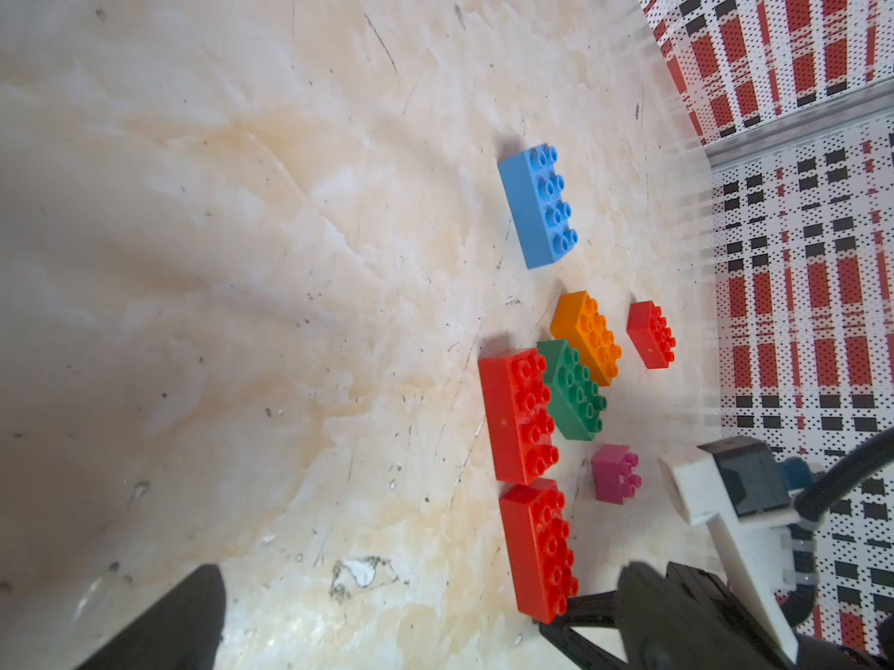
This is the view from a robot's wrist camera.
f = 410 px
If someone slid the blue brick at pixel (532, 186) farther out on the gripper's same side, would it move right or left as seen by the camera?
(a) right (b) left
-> a
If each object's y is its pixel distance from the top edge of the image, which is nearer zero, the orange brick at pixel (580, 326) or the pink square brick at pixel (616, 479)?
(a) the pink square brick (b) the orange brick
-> b
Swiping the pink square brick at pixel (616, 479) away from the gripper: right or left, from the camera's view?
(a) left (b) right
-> b
